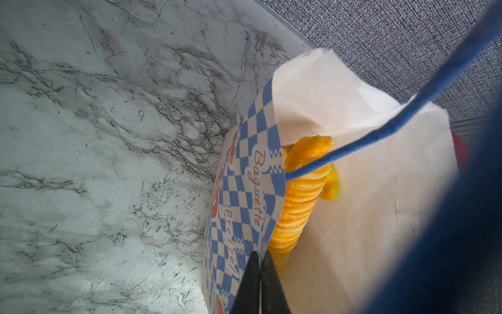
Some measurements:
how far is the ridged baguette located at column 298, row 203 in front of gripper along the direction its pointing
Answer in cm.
Something like 7.8 cm.
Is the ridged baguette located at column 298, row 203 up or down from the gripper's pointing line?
Move the gripper down.
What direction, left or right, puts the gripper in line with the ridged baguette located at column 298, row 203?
The answer is right.
